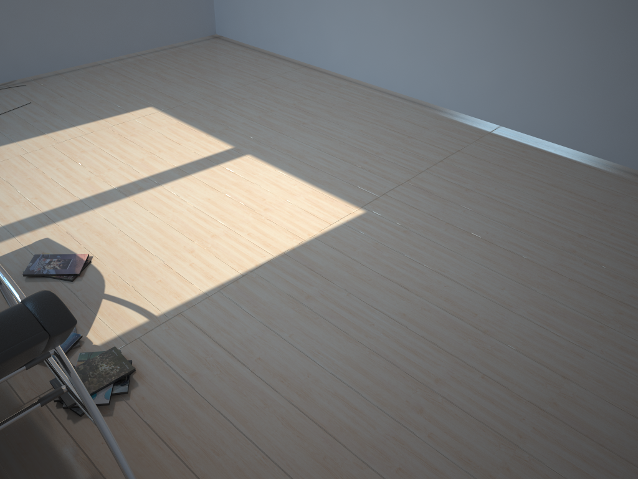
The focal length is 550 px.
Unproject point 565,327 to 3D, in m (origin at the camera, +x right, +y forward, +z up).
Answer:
(1.29, 2.88, -0.46)

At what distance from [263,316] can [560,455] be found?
1.51 metres

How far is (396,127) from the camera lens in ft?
16.2

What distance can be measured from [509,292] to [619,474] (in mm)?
1107

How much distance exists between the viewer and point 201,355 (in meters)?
2.66

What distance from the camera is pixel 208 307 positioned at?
9.65 feet

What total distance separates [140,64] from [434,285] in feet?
15.1

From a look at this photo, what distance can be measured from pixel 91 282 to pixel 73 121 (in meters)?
2.36

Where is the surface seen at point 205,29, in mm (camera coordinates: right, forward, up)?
(-1433, 6962, 2650)

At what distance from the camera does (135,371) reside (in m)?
2.57

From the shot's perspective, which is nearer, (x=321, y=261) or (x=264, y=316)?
(x=264, y=316)

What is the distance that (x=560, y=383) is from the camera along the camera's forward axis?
257cm

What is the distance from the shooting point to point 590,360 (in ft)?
8.83

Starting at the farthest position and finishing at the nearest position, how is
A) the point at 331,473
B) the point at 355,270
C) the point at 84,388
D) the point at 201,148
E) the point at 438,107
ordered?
the point at 438,107 → the point at 201,148 → the point at 355,270 → the point at 331,473 → the point at 84,388

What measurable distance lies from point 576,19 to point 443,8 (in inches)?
45.2

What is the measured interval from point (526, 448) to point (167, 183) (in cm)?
291

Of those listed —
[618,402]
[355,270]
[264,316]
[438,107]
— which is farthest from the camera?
[438,107]

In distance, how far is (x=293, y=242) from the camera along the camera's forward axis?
3441mm

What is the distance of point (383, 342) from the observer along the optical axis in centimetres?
276

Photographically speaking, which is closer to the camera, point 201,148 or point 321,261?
point 321,261

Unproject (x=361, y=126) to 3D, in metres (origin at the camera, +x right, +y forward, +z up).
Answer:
(0.38, 4.93, 1.01)

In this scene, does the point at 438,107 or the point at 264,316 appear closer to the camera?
the point at 264,316

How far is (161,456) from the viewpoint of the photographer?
2.22 metres
